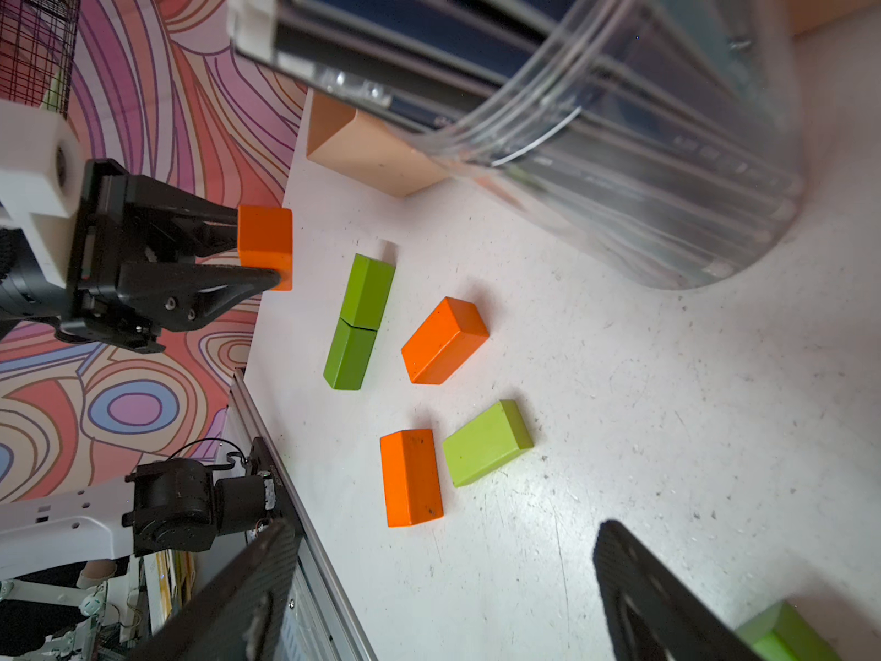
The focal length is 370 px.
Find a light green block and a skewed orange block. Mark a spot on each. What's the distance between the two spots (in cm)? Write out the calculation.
Light green block: at (493, 439), depth ≈ 22.6 cm
Skewed orange block: at (449, 336), depth ≈ 24.5 cm
Gap in the image plane ≈ 6.4 cm
Depth gap = 24.5 − 22.6 = 1.9 cm
Straight-line distance = √(gap in the image plane² + depth gap²) = √(6.4² + 1.9²) = 6.7 cm
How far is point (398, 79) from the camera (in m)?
0.064
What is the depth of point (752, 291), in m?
0.155
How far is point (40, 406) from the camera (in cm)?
56.0
